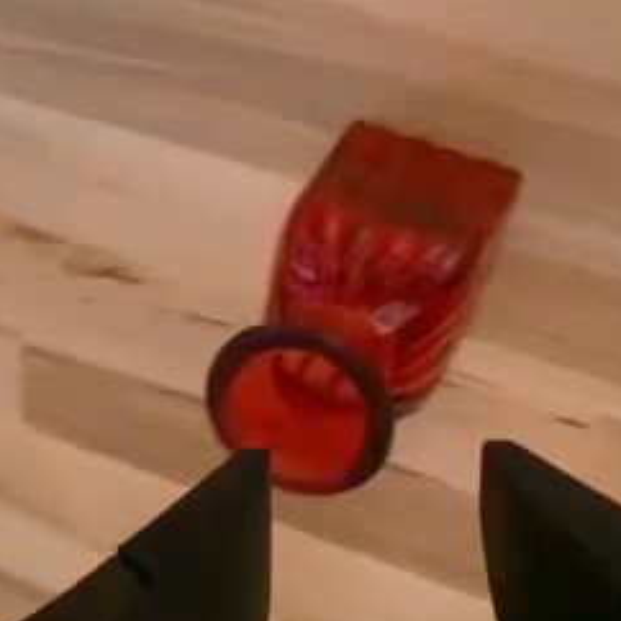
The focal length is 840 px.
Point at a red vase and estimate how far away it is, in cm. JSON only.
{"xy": [337, 365], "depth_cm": 15.3}
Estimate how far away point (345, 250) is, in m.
0.18
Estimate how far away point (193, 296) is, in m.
0.28
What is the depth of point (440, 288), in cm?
17.8
